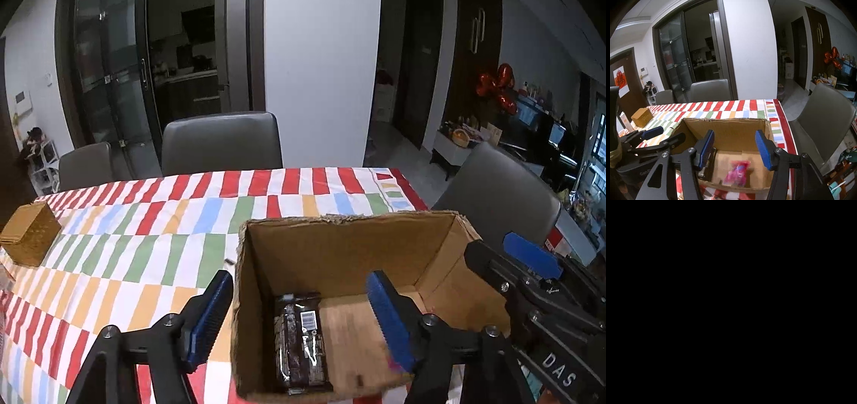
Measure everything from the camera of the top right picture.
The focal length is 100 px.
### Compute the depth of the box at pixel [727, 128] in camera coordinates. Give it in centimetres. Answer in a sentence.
The estimated depth of the box at pixel [727, 128] from the camera is 23.1 centimeters.

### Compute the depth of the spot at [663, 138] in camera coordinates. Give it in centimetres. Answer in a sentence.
The estimated depth of the spot at [663, 138] from the camera is 37.4 centimeters.

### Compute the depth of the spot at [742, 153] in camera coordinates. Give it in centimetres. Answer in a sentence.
The estimated depth of the spot at [742, 153] from the camera is 27.4 centimeters.

